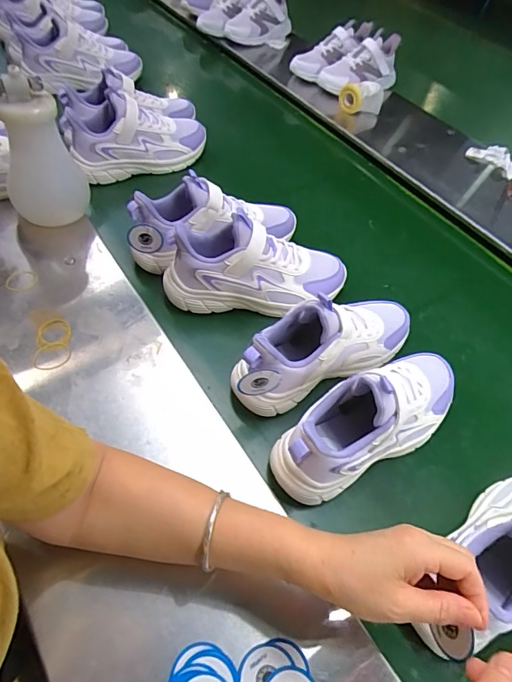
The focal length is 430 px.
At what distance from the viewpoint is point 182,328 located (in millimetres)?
613

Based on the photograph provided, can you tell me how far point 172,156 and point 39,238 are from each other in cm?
28.9

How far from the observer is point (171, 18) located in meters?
1.27

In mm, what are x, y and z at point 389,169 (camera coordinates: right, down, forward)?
(270, -348, 869)

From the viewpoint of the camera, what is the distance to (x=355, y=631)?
419mm

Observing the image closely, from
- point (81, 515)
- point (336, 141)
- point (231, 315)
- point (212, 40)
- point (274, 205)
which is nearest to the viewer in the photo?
point (81, 515)

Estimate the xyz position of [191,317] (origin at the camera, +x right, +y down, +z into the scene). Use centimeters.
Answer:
(-9.3, -3.3, 61.9)

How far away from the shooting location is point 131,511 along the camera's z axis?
13.64 inches

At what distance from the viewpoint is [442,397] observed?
50.6 cm

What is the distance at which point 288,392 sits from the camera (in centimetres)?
50.1

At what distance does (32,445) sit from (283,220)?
51.7 cm

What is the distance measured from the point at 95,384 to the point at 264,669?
32.4cm

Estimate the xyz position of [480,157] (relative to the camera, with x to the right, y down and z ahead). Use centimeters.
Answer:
(45.8, -37.4, 87.3)

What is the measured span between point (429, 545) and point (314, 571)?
8.2 cm

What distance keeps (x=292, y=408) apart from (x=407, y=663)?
10.55 inches

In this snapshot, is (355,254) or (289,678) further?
(355,254)

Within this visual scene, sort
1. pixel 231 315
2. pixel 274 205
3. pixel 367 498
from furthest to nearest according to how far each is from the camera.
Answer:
pixel 274 205 → pixel 231 315 → pixel 367 498

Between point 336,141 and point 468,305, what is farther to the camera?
point 336,141

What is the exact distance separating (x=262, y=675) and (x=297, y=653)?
33mm

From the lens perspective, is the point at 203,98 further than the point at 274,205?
Yes

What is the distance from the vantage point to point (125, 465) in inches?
14.65

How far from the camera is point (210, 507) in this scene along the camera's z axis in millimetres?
348

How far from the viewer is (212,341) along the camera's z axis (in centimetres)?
59.8
